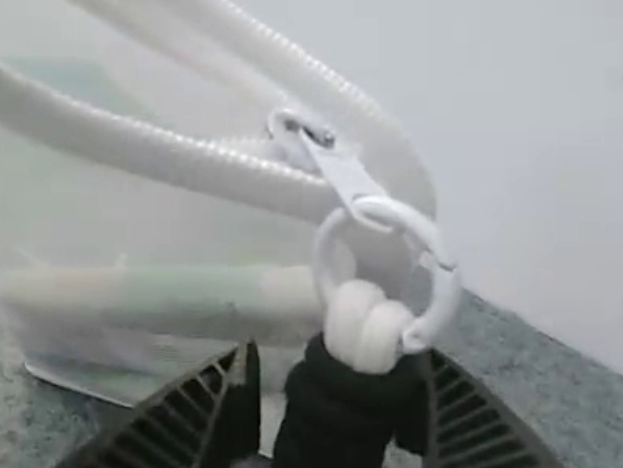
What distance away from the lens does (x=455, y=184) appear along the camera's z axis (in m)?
0.451

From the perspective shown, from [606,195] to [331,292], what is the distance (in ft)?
1.043

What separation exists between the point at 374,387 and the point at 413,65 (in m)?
0.362

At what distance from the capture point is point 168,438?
0.103 metres

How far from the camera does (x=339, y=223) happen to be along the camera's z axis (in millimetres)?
120

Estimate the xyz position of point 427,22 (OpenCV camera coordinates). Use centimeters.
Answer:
(7.2, -13.1, 43.4)

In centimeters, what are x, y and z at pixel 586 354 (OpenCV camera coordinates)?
(16.5, 7.2, 42.8)

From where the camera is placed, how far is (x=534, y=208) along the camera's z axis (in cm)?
42.4

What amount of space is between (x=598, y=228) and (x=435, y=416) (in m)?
0.334

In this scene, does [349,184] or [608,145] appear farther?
[608,145]

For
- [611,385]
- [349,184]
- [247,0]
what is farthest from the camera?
[247,0]

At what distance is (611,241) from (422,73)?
15.2cm

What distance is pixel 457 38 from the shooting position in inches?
16.74

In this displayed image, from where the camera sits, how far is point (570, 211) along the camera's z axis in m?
0.411

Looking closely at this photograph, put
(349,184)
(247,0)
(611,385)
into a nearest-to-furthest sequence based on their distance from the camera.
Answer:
1. (349,184)
2. (611,385)
3. (247,0)

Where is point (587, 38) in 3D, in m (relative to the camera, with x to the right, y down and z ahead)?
(0.149, -0.105, 0.379)

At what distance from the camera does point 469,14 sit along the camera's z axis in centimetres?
41.6

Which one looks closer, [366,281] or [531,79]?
[366,281]

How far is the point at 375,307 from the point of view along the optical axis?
0.389 ft

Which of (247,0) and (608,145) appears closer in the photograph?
(608,145)

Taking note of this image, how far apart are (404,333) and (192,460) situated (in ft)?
0.128

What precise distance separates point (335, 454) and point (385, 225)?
39 mm

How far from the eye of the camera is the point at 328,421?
11.6 centimetres
